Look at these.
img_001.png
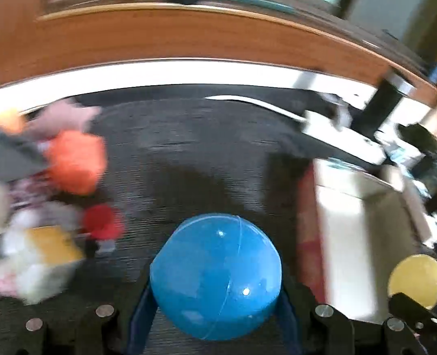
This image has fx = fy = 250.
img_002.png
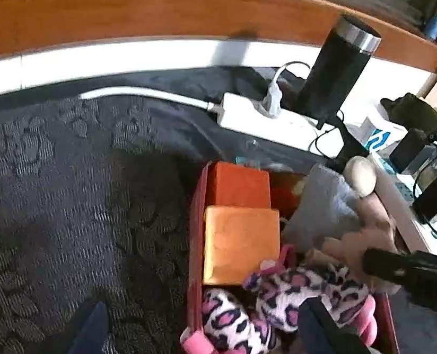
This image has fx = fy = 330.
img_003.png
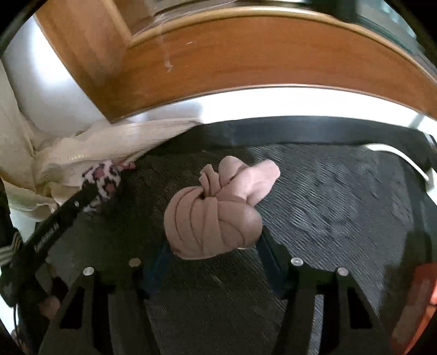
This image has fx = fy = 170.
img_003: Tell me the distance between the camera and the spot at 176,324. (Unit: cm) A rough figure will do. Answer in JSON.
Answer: {"result_cm": 13}
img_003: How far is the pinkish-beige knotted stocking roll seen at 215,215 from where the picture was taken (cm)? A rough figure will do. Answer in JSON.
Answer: {"result_cm": 9}
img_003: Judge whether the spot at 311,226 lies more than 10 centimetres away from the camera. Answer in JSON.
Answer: {"result": true}
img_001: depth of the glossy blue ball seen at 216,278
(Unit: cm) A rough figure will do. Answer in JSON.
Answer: {"result_cm": 8}
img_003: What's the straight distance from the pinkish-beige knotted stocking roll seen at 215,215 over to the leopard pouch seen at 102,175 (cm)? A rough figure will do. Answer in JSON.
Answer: {"result_cm": 15}
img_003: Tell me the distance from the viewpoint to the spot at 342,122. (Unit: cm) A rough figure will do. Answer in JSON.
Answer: {"result_cm": 19}
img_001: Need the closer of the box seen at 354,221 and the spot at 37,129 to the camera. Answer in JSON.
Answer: {"result": "spot at 37,129"}
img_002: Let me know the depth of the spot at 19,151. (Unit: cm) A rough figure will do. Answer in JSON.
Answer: {"result_cm": 32}
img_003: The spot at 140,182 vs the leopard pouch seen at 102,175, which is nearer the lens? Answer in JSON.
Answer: {"result": "leopard pouch seen at 102,175"}
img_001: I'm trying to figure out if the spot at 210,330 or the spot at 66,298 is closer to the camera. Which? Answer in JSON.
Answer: {"result": "spot at 210,330"}
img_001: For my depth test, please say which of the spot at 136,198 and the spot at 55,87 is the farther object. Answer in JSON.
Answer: {"result": "spot at 55,87"}
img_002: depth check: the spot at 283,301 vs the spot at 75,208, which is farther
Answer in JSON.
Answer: {"result": "spot at 75,208"}
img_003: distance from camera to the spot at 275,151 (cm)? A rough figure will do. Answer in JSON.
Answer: {"result_cm": 19}
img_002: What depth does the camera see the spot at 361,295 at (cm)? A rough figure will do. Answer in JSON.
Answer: {"result_cm": 19}
